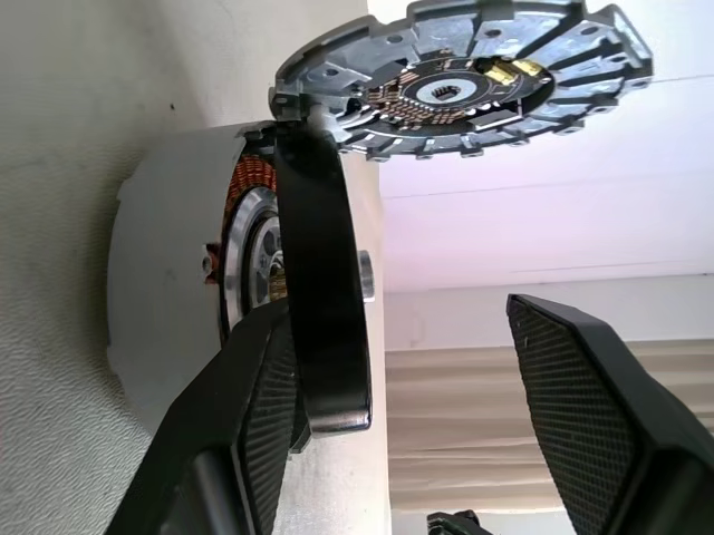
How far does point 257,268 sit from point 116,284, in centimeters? 3.1 cm
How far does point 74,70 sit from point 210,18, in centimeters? 7.7 cm
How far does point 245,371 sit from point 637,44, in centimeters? 10.2 cm
